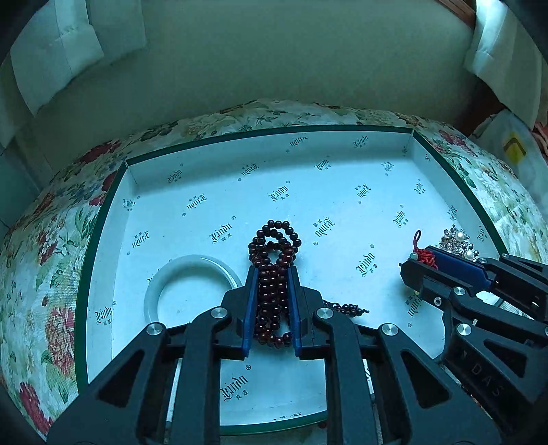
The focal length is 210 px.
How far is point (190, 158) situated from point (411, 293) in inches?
8.59

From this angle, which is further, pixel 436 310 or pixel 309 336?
pixel 436 310

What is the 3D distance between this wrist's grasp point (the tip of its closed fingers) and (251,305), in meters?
0.045

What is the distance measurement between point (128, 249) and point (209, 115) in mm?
265

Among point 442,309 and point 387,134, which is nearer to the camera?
point 442,309

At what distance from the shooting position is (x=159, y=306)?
0.392 feet

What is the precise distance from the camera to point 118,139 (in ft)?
1.036

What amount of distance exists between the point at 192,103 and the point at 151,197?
263 millimetres

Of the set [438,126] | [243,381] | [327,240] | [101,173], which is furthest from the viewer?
[438,126]

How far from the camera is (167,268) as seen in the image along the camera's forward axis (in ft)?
0.430

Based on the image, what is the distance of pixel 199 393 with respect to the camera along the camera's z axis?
0.040 m

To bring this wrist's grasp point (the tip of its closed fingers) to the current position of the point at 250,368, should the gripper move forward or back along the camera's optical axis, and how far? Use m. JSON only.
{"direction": "back", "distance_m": 0.032}

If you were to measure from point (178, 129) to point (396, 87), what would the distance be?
48.8 centimetres

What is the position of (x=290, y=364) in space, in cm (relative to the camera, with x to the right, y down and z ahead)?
(0.9, 8.2, 10.0)

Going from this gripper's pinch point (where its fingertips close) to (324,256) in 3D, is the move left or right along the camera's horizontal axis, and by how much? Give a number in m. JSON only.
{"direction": "right", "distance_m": 0.035}

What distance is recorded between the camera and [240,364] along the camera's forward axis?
0.100 metres

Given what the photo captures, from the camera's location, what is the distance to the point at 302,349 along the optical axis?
66 millimetres

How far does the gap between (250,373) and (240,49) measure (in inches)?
17.44

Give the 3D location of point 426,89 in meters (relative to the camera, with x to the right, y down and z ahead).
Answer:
(0.404, -0.347, 0.365)

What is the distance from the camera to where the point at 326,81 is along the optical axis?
357 millimetres

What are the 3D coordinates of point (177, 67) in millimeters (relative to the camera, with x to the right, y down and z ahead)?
(-176, -282, 283)

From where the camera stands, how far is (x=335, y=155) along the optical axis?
208 mm

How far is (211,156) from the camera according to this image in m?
0.187

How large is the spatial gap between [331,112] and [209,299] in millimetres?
316

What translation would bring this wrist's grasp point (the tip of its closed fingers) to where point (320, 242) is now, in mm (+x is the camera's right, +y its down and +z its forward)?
(34, -19, 19)

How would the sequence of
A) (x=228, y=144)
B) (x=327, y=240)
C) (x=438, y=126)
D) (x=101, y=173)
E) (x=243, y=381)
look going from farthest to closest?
(x=438, y=126), (x=101, y=173), (x=228, y=144), (x=327, y=240), (x=243, y=381)

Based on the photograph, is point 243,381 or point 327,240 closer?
point 243,381
